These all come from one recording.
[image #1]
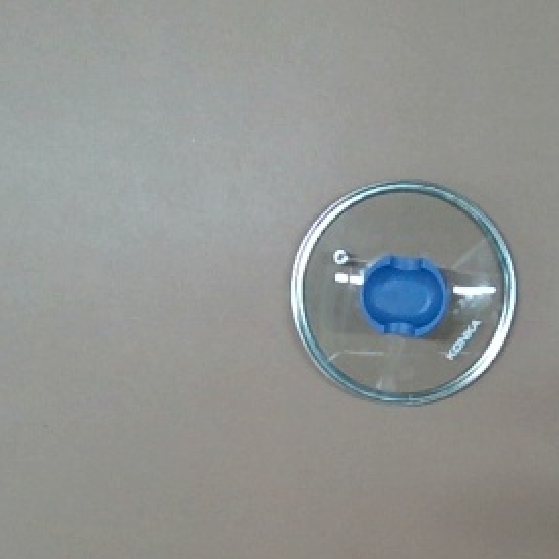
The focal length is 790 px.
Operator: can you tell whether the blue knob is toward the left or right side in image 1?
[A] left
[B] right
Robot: B
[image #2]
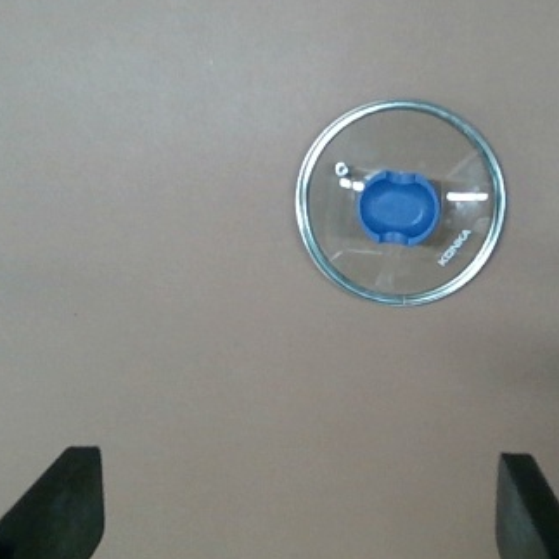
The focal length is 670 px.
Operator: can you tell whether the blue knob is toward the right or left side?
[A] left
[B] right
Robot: B
